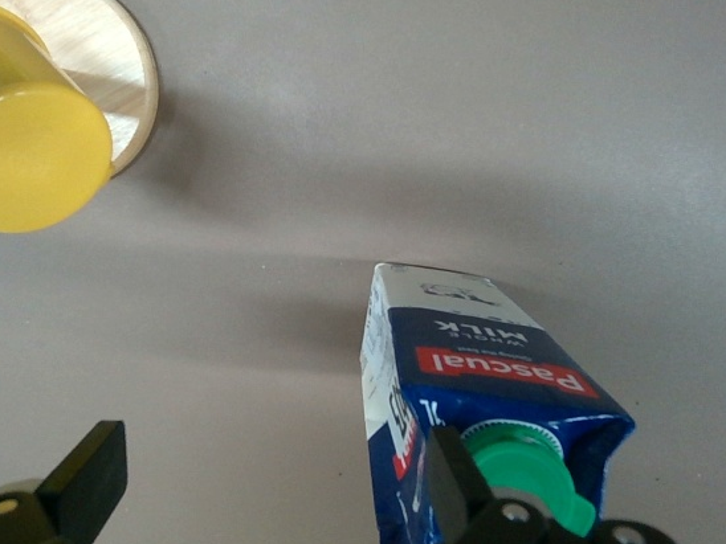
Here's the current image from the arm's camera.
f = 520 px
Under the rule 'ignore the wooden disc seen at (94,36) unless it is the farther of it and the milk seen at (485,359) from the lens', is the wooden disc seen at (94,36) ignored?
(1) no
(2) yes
(1) no
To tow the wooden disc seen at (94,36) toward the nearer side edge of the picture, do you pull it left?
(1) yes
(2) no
(1) yes
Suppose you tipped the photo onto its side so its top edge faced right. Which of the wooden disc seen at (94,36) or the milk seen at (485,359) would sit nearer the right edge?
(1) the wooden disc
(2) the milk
(1) the wooden disc
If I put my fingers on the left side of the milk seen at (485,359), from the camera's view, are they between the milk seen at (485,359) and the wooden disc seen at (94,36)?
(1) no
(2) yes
(2) yes
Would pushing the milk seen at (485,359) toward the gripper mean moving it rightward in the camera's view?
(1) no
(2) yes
(1) no
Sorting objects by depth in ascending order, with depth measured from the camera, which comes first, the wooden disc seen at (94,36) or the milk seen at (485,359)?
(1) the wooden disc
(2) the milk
(2) the milk
